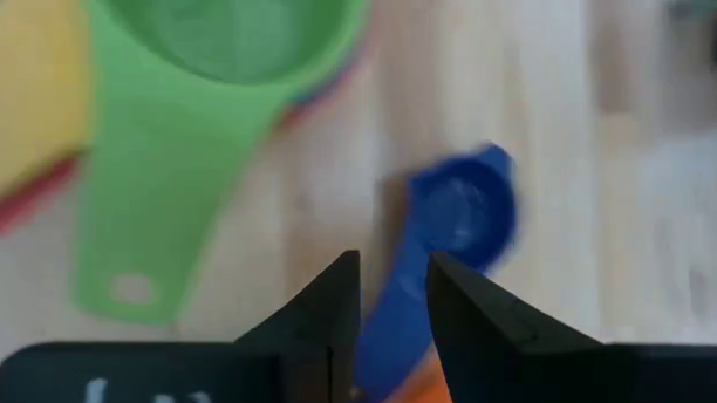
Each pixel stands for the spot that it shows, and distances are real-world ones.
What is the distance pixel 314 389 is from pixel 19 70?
0.161 meters

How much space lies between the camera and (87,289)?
14.3 cm

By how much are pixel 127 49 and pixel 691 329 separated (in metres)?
0.327

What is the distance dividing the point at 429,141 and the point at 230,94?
10.6 centimetres

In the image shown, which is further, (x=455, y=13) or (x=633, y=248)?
(x=633, y=248)

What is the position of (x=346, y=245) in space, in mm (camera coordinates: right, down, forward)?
(-5, 20, 173)

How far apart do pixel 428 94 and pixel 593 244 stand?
0.129 metres

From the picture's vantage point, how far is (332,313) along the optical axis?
6.8cm

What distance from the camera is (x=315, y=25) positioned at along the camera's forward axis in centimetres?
12.4

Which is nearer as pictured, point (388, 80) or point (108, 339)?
point (108, 339)

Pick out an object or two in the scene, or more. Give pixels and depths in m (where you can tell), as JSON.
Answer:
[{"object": "green cup", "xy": [202, 95]}, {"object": "small dark blue cup", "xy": [449, 243], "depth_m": 0.169}]

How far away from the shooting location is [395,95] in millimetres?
180

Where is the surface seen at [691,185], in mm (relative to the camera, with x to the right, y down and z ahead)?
(210, -10, 236)

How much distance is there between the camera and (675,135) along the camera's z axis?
0.232 meters

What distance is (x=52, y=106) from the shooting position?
13.7 centimetres

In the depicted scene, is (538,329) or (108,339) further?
(108,339)

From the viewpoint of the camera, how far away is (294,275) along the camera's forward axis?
0.547ft

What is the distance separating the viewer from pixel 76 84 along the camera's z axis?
13.9cm
